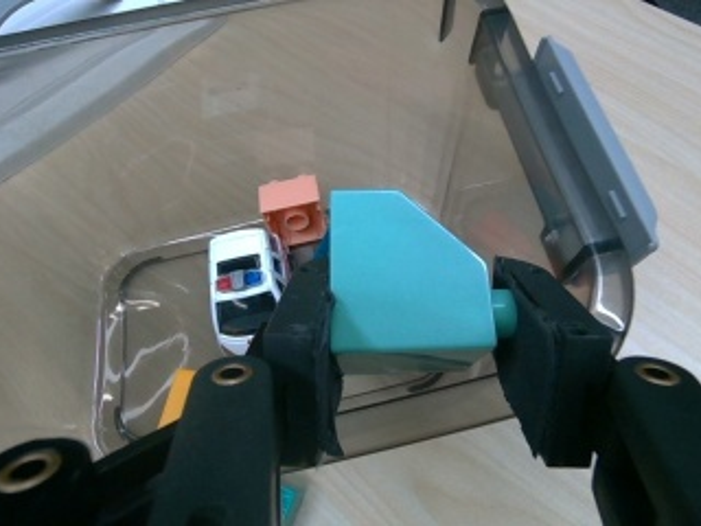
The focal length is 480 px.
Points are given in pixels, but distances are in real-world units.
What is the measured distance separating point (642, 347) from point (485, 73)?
0.534ft

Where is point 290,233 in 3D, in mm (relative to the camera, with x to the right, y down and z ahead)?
(-33, -16, 268)

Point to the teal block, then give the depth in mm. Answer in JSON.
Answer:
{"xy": [406, 288], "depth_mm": 87}

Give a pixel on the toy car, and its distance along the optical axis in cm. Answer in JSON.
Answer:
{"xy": [239, 288], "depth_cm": 22.1}

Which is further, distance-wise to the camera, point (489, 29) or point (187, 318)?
point (187, 318)

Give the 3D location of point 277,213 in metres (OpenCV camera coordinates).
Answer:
(-0.038, -0.026, 0.253)

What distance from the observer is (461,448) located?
22.4 centimetres

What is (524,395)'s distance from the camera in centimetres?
8.0

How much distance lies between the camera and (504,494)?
21.4 centimetres

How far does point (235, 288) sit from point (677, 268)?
9.18 inches

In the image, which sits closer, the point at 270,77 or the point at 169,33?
the point at 169,33

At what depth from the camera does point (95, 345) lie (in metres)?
0.267

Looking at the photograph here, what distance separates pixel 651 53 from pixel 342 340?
1.144ft

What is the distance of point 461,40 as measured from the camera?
0.182m

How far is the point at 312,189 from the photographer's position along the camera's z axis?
0.251 metres

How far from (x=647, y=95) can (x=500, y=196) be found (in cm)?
20.2

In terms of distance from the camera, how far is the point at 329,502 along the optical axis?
0.725 ft

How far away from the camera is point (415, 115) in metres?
0.232

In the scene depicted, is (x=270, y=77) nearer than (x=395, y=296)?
No
